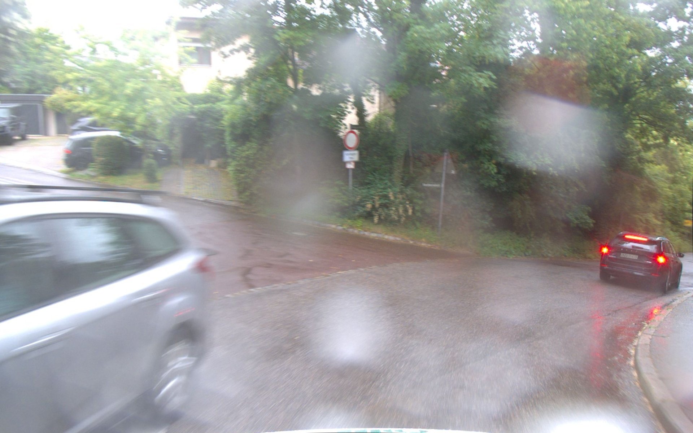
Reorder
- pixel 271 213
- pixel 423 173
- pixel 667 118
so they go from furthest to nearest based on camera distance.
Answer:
1. pixel 667 118
2. pixel 423 173
3. pixel 271 213

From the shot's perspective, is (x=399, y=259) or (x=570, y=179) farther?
(x=570, y=179)

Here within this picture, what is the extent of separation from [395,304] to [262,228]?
7.71m

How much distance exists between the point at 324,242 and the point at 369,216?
3989 mm

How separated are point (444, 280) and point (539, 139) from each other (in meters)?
10.1

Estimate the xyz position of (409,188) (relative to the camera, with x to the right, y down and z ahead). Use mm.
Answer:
(1804, -728, 18413)

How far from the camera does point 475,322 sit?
26.7ft

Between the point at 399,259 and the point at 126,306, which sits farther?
the point at 399,259

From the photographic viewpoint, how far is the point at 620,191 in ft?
96.7

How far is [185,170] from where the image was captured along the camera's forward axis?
24318 millimetres

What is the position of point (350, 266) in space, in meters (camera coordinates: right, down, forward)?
(-0.03, 1.10, 12.46)

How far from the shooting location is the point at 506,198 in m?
21.4

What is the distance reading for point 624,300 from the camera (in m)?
12.6

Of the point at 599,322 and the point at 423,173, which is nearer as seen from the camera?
the point at 599,322

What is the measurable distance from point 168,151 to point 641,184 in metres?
24.0

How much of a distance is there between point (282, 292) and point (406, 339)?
2.85 meters

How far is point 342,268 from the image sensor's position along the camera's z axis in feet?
39.6

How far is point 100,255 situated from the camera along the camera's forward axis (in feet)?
10.5

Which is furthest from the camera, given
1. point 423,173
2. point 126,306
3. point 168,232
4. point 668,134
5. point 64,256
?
point 668,134

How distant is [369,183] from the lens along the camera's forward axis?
764 inches

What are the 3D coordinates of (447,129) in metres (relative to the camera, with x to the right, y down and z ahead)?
(3.27, -2.74, 20.00)

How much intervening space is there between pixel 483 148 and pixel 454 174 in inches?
49.2

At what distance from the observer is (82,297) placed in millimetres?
3023
